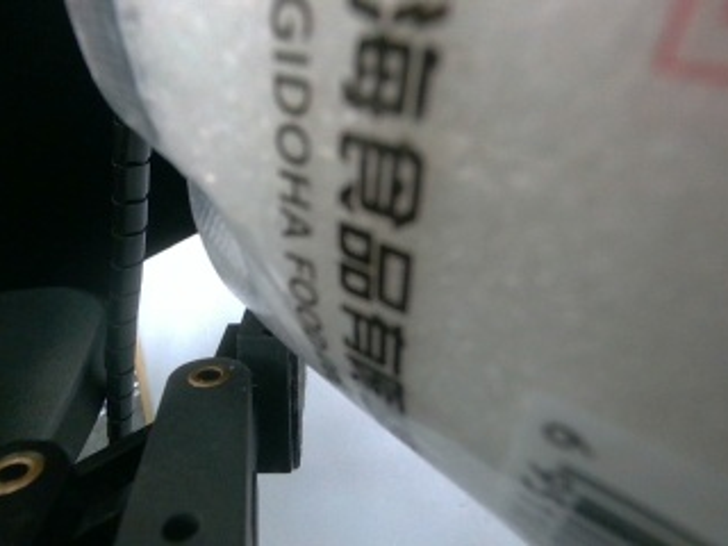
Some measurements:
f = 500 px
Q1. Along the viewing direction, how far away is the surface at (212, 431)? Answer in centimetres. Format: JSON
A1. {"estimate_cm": 7.4}

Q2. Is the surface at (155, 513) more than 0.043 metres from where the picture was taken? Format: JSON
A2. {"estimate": true}

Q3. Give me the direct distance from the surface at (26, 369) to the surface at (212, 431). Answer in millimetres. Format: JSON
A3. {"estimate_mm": 136}

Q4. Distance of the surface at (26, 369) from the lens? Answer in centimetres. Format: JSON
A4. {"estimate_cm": 16.8}

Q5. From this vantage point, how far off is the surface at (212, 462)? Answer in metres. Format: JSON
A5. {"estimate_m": 0.069}

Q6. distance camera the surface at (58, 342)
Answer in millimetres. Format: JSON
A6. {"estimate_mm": 179}

